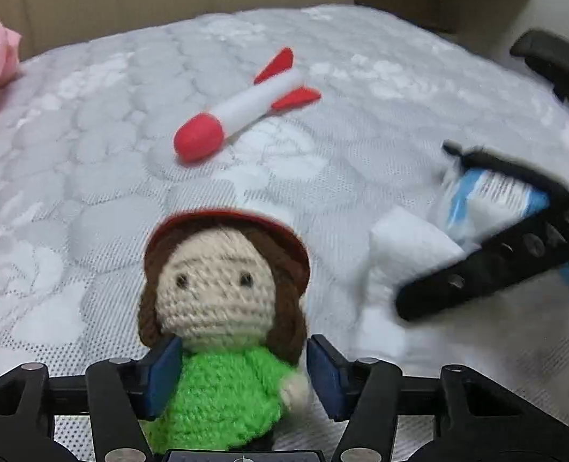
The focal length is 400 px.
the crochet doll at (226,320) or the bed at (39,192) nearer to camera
the crochet doll
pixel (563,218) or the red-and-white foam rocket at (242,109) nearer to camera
pixel (563,218)
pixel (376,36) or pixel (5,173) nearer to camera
pixel (5,173)
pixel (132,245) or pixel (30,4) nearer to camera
pixel (132,245)
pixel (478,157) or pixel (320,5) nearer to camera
pixel (478,157)
